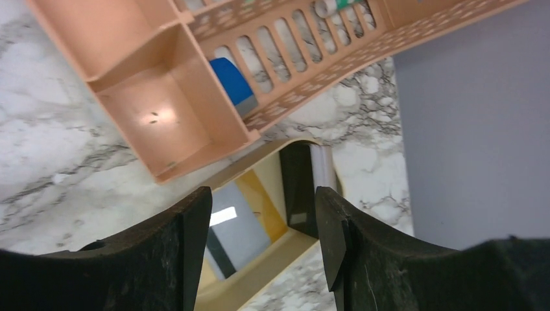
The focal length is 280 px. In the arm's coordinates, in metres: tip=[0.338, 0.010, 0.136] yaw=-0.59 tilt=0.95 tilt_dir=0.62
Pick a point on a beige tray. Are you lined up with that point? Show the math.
Beige tray: at (115, 34)
Where the gripper would land, going straight down: (207, 175)
Error right in the image ≈ -0.073 m
Error up in the image ≈ 0.110 m
Image right, in the arm's axes = (cos(yaw), sin(yaw)) = (cos(-0.59), sin(-0.59)) = (0.831, -0.556)
Image up, in the arm's axes = (-sin(yaw), cos(yaw)) = (0.556, 0.831)
Move = error right × image right + error up × image up = -0.073 × (0.831, -0.556) + 0.110 × (0.556, 0.831) = (0.000, 0.132) m
Goal = tip + move = (0.338, 0.010) + (0.000, 0.132) = (0.338, 0.142) m
Distance to move = √(0.000² + 0.132²) = 0.132 m
Lined up (within 0.02 m)? 0.132 ≥ 0.02, so no
